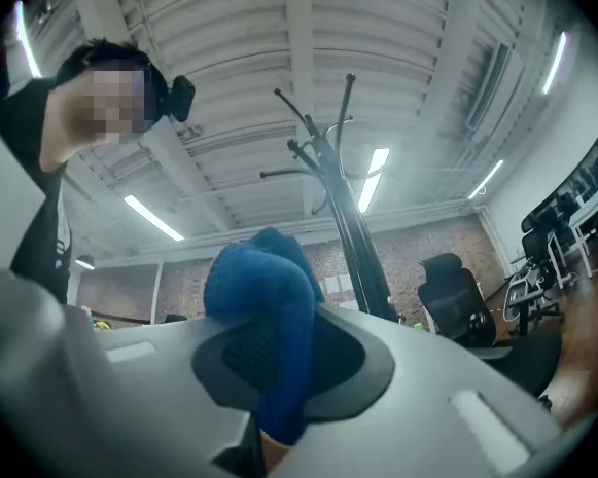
depth of the spot at pixel (x=269, y=84) - 44.0 in
range the spot at pixel (x=174, y=145) to the spot at pixel (x=423, y=258) - 185.4 in
the spot at pixel (x=174, y=145) vs the spot at pixel (x=423, y=258) closest - The spot at pixel (x=174, y=145)
